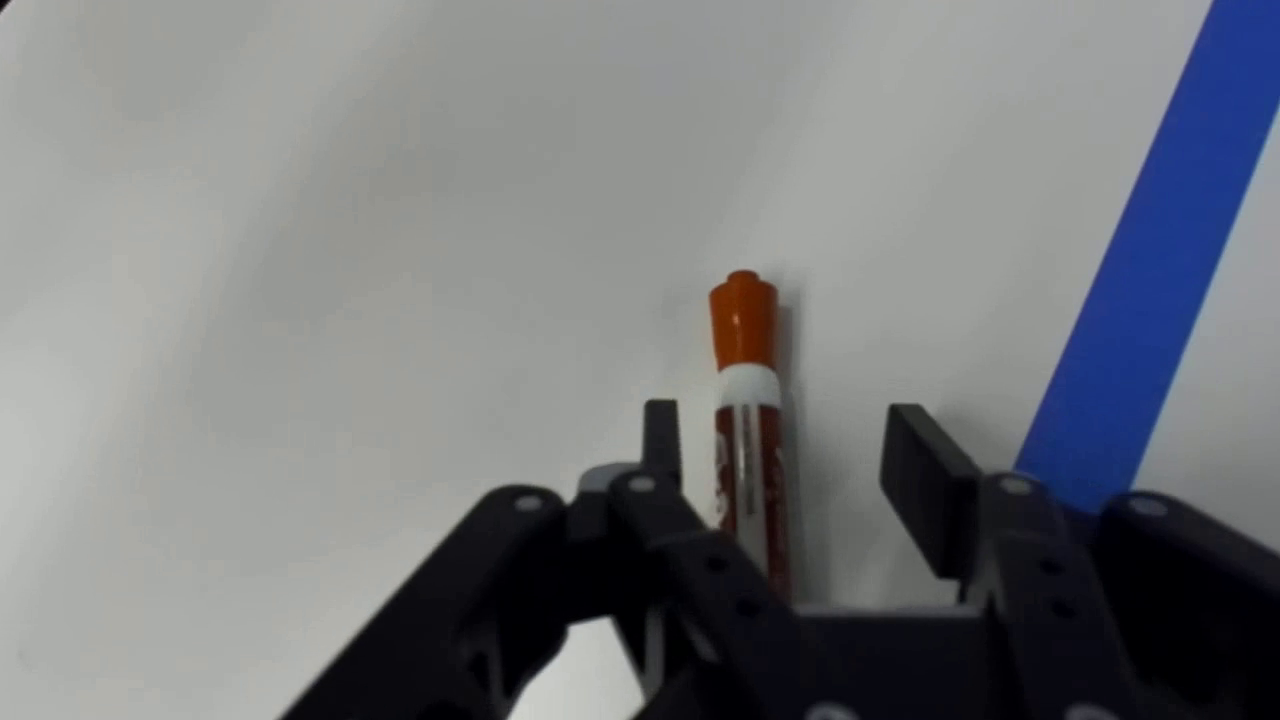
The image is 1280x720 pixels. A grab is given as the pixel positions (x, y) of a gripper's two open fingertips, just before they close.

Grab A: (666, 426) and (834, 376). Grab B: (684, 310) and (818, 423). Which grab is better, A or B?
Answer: A

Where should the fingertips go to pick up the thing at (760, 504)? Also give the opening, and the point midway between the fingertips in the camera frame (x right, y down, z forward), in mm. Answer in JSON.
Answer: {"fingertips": [[678, 423], [826, 416]], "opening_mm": 38, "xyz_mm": [28, 15, 192]}

